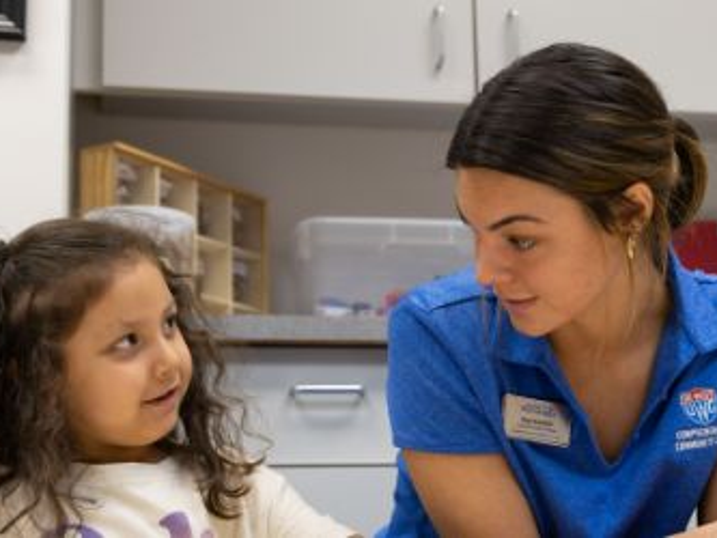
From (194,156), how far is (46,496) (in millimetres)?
1560

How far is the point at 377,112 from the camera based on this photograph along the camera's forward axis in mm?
2531

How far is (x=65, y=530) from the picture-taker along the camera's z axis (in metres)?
1.08

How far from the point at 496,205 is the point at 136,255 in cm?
37

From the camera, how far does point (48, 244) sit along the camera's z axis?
3.89 ft

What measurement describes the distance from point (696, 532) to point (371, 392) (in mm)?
1021

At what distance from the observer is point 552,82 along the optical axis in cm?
105

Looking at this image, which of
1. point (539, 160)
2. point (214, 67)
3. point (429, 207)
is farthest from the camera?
point (429, 207)

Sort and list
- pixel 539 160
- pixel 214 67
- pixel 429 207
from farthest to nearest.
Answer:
pixel 429 207 → pixel 214 67 → pixel 539 160

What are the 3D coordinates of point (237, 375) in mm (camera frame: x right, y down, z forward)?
(-195, 172, 1933)

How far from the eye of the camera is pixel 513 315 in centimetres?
112

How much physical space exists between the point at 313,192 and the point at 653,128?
62.9 inches

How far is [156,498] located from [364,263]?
4.30ft

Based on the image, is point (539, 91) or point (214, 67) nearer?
point (539, 91)

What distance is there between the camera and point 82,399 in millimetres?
1150

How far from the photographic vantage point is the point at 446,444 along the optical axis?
118 cm

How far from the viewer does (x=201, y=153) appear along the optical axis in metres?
2.59

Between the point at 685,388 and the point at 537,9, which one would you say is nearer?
the point at 685,388

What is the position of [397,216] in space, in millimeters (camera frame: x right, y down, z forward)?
(86, -117, 2668)

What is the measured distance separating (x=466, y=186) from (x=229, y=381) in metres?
0.64

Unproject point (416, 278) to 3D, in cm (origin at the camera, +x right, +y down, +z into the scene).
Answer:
(12, 2, 246)

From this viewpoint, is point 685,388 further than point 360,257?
No

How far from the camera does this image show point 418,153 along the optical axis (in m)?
2.70
